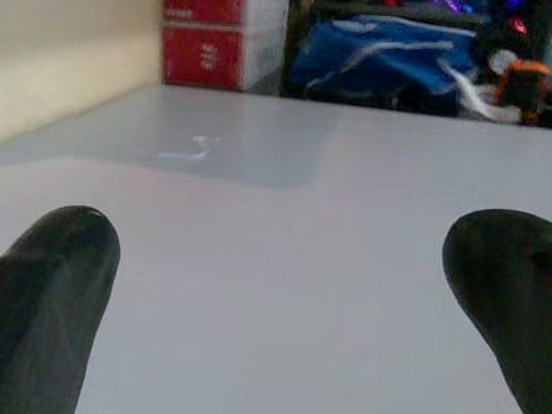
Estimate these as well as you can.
Pixel (279, 70) has a depth from the camera of 42.1 inches.
Pixel (8, 348) has a depth from the camera of 2.3 inches.
Pixel (226, 1) has a depth from the camera of 34.0 inches.
Pixel (515, 357) has a depth from the camera of 3.5 inches.
Pixel (483, 118) has a depth from the camera of 33.7 inches.
